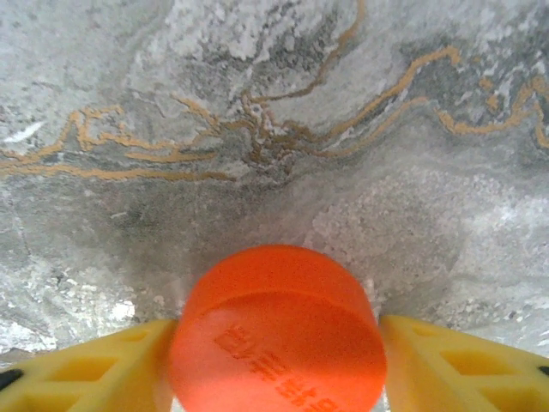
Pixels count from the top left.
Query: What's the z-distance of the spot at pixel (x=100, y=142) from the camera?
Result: 74 mm from the camera.
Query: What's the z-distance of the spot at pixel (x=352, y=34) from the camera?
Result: 66 mm from the camera.
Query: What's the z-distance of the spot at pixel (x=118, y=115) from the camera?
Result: 72 mm from the camera.
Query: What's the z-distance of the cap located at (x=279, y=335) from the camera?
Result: 71 mm from the camera.
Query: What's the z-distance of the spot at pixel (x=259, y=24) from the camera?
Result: 65 mm from the camera.
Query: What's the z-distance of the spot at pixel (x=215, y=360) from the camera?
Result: 75 mm from the camera.
